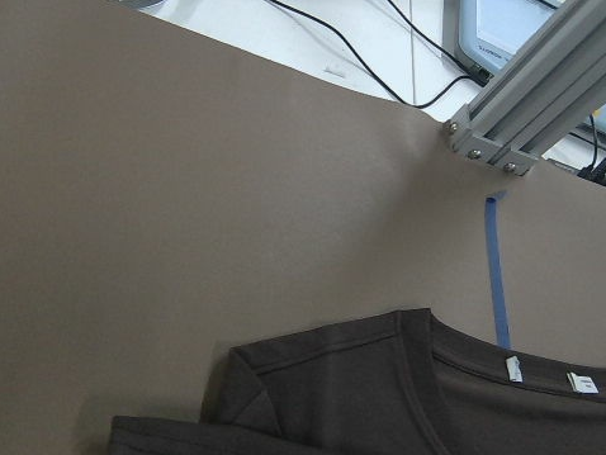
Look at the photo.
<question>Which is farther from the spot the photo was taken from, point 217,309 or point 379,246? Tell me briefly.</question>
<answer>Point 379,246 sits farther back.</answer>
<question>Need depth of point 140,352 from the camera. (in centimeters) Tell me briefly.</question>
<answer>28.2 cm from the camera.</answer>
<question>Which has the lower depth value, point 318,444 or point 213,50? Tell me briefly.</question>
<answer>Point 318,444 is closest.</answer>
